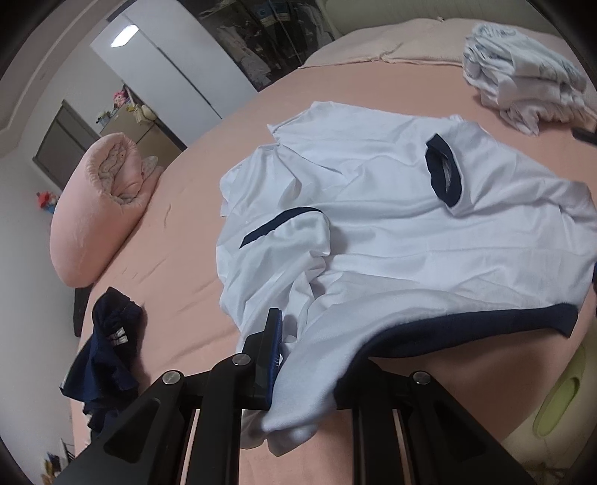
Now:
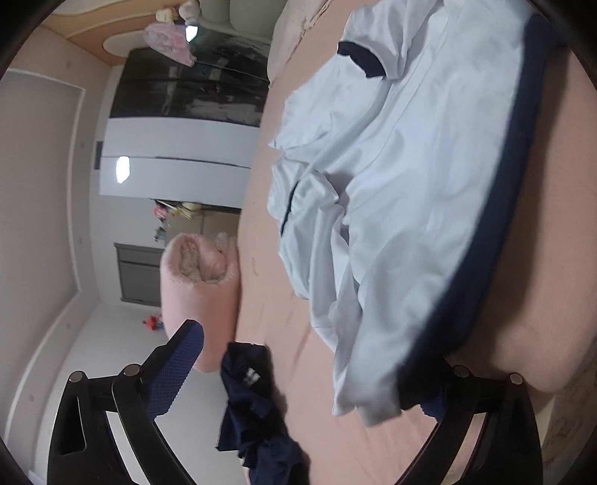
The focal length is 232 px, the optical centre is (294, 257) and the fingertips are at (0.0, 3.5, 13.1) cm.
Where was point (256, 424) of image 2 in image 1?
[114, 394]
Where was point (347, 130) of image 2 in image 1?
[374, 206]
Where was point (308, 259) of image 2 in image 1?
[260, 283]
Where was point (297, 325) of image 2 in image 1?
[193, 324]
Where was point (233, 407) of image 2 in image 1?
[93, 364]
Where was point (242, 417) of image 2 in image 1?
[100, 377]
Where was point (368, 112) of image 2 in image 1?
[404, 210]
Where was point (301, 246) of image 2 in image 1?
[262, 267]
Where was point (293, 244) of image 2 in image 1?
[256, 261]
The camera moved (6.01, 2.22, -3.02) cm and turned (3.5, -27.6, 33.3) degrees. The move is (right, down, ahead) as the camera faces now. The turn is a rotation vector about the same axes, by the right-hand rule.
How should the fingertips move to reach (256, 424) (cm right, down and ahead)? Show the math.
In image 1: (114, 394)
Lens distortion: too large to triangulate
Depth by eye: about 26.5 cm
Right of the camera: about -5.4 cm
Down from the camera: about 23.9 cm
Offset = (right, down, depth) - fingertips = (-5.4, 23.9, 26.5) - (0.0, 3.5, 13.1) = (-5.4, 20.4, 13.4) cm
If I closed now, would that point be between the fingertips? no
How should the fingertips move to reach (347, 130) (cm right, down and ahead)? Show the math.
In image 1: (374, 206)
Lens distortion: significant, but it mostly cancels in the depth
With the camera's turn undone = (374, 206) rotated by (-3.5, 27.6, -33.3) degrees = (469, 124)
Shift in x = 469 - 347 = 122 px
Pixels from centre = 469 - 294 = 175 px
Depth = (focal length * move right - pixels from centre * move ahead) / shift = (232 * 6.01 - 175 * (-3.02)) / 122 = (1394.32 - (-528.5)) / 122 = 1922.82 / 122 = 15.8 cm
Right of the camera: about 4.1 cm
Down from the camera: about -10.0 cm
Offset = (right, down, depth) - fingertips = (4.1, -10.0, 15.8) - (0.0, 3.5, 13.1) = (4.1, -13.5, 2.7) cm
If I closed now, would that point be between the fingertips? no
